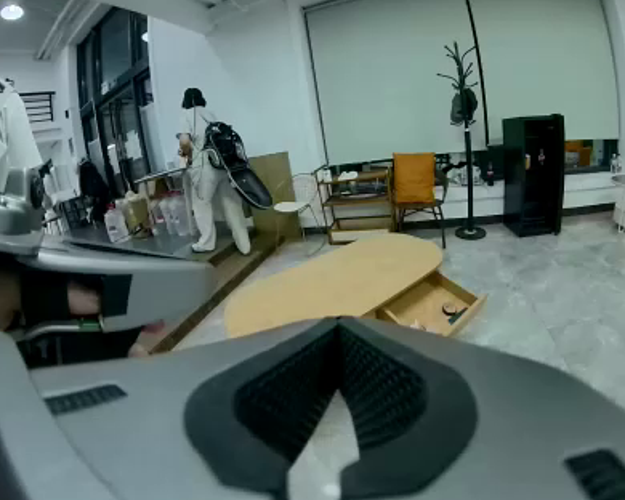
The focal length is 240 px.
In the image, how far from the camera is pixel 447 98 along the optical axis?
1857mm

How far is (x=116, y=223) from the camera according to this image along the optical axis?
2.783 m

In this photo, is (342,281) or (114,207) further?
(114,207)

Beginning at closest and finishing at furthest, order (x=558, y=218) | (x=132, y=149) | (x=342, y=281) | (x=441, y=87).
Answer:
(x=342, y=281), (x=558, y=218), (x=441, y=87), (x=132, y=149)

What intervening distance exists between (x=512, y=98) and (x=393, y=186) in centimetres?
158.5

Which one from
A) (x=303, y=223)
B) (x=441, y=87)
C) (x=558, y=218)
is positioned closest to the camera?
(x=558, y=218)

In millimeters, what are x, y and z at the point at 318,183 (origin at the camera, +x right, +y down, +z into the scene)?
(48, -624, 2221)

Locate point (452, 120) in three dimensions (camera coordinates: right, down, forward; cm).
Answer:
(126.2, -112.1, 174.1)

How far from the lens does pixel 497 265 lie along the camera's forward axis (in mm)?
1544

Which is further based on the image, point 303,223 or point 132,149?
point 132,149

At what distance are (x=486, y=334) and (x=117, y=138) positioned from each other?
229.72 inches

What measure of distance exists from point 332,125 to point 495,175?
73.32 inches

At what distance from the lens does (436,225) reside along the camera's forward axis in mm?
2331

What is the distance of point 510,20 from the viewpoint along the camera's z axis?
1.234 meters

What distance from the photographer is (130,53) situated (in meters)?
2.794

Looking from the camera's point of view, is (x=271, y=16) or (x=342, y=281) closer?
(x=342, y=281)

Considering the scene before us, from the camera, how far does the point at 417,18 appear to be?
1565 millimetres

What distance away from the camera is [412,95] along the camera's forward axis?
6.439 feet

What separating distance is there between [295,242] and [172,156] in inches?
87.53

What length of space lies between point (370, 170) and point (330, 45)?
57.60 inches

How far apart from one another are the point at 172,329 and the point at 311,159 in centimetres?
198.8

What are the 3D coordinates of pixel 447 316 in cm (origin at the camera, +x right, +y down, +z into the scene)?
(53.1, 28.5, 89.3)

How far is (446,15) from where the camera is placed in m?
1.452
